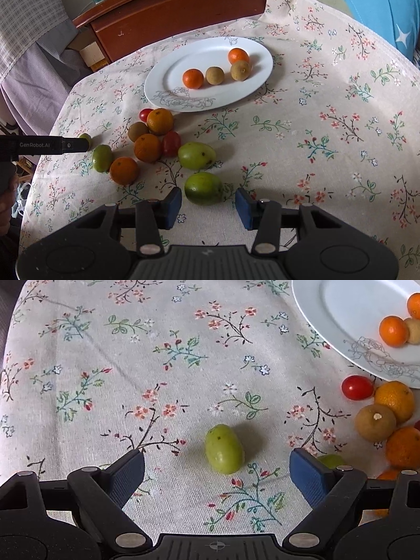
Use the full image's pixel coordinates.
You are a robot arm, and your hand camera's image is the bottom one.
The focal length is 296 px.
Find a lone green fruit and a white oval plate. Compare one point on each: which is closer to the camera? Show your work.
Lone green fruit: pixel (224, 449), depth ≈ 16.9 cm
White oval plate: pixel (344, 295), depth ≈ 28.6 cm
Depths: 16.9 < 28.6
Closer to the camera: lone green fruit
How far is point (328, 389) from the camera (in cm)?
22.1
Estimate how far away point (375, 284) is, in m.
0.31
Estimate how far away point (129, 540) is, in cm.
6.1
